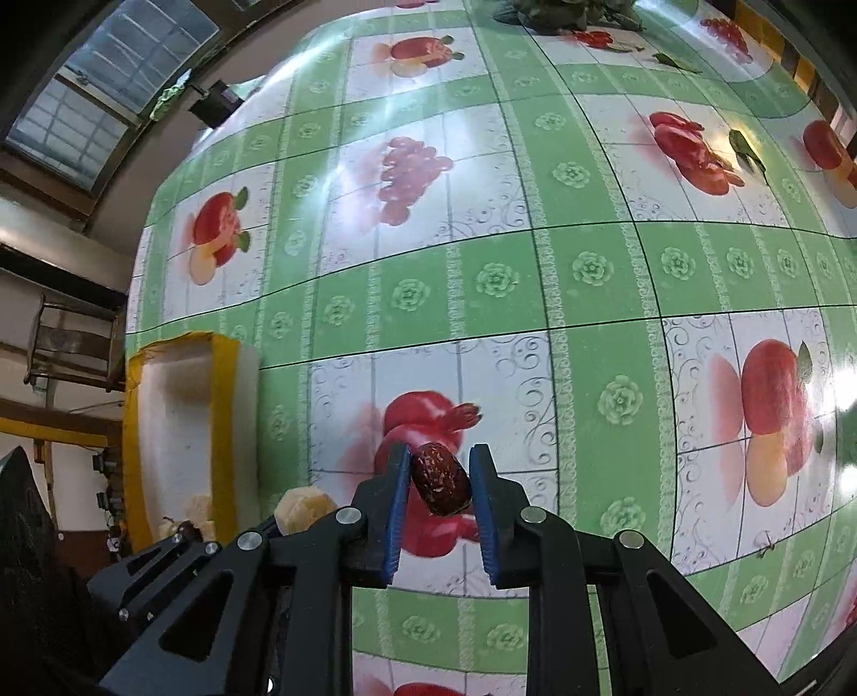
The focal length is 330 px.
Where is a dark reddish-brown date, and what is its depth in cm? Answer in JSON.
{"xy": [440, 484], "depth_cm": 10.9}
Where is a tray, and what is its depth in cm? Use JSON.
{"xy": [225, 428], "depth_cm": 16.7}
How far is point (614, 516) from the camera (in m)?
0.129
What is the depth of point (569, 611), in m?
0.047
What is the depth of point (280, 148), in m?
0.233
